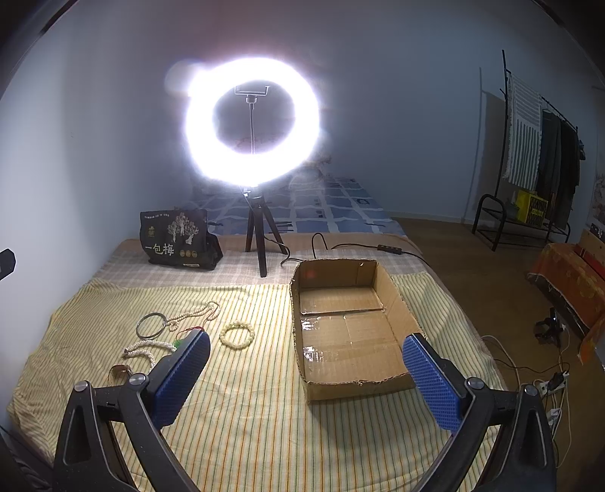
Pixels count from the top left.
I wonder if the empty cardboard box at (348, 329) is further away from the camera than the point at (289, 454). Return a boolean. True
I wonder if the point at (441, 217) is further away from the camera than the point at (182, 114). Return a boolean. True
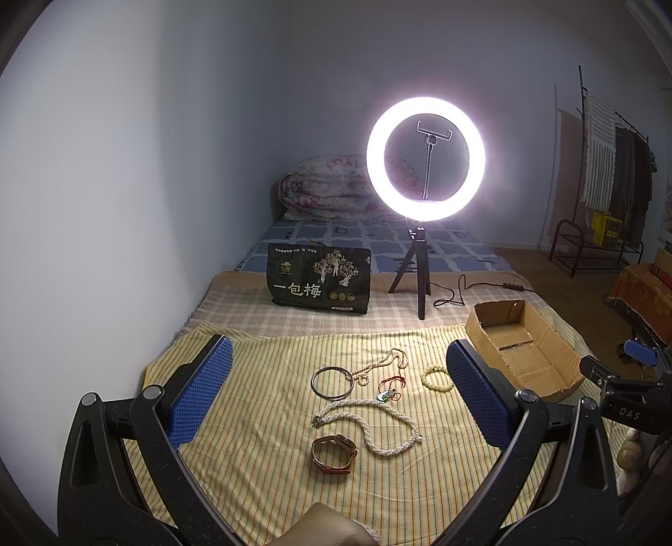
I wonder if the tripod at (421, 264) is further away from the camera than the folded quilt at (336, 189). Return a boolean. False
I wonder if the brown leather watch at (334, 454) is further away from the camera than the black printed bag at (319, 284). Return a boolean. False
